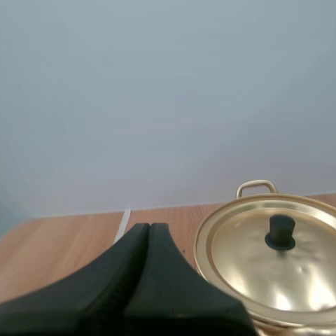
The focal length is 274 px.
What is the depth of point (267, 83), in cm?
39.5
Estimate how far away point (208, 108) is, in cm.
41.6
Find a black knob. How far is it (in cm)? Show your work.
Location: (280, 232)
Edge pixels: (280, 214), (280, 250)
Size in pixels = 250 − 214 = 36 px
Actual size ≈ 3.3 cm
Distance from the camera = focal length × actual size ÷ size in pixels = 274 × 3.3 ÷ 36 = 25.1 cm
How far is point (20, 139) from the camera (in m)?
0.45
